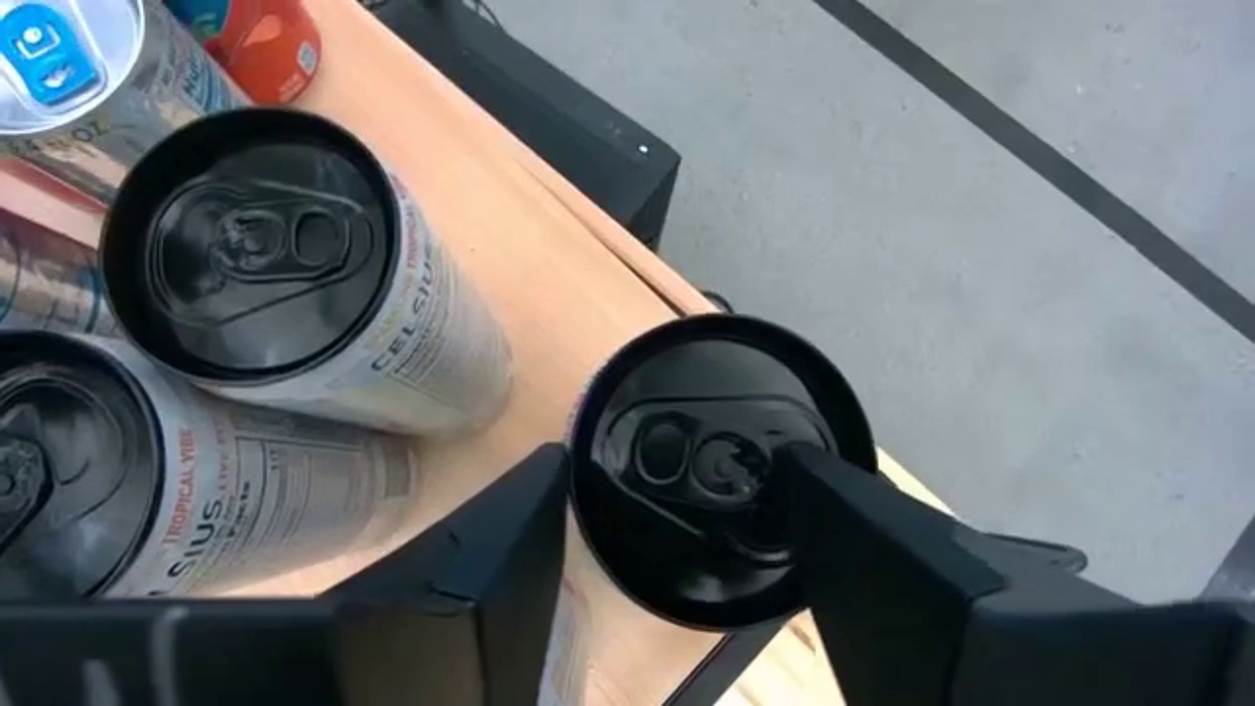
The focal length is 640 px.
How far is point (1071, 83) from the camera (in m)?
1.42
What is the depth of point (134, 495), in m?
0.11
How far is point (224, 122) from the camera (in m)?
0.12
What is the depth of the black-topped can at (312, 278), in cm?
12.3
